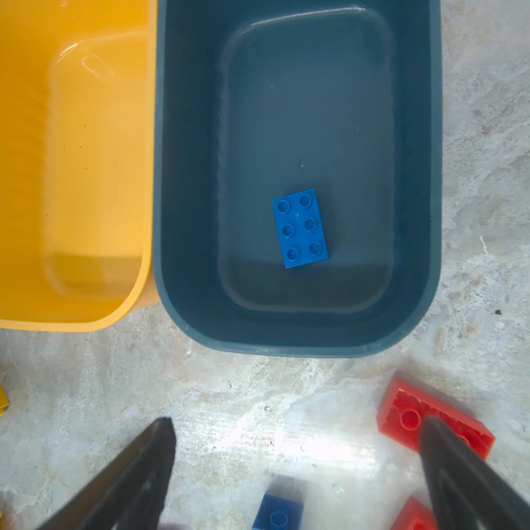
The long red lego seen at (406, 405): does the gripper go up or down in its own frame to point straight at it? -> down
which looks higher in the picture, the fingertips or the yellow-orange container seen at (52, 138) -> the yellow-orange container seen at (52, 138)
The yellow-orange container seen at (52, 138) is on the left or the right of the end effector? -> left
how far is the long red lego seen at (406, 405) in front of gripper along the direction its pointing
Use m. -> around 0.073 metres
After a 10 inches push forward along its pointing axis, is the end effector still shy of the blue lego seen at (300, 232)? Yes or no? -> no
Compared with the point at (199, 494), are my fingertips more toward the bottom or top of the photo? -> top
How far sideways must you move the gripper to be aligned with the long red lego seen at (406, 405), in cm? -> 7.3 centimetres to the right
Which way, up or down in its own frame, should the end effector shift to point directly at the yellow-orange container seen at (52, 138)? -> up
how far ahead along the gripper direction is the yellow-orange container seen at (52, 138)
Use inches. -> around 9.0 inches
